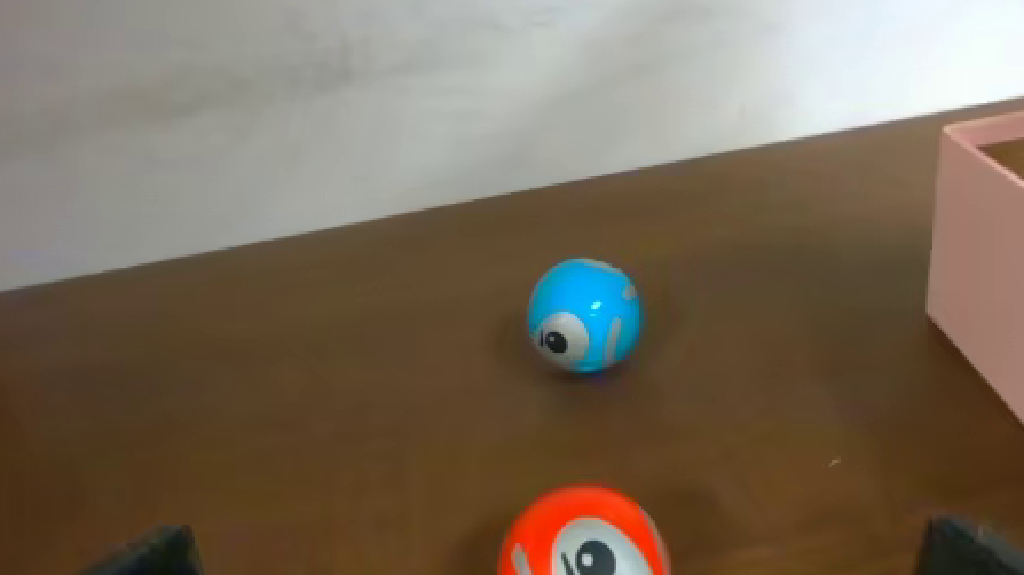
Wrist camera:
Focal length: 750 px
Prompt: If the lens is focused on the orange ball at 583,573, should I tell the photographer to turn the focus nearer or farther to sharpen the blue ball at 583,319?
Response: farther

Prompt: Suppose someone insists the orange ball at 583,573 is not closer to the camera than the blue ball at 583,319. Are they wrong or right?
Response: wrong

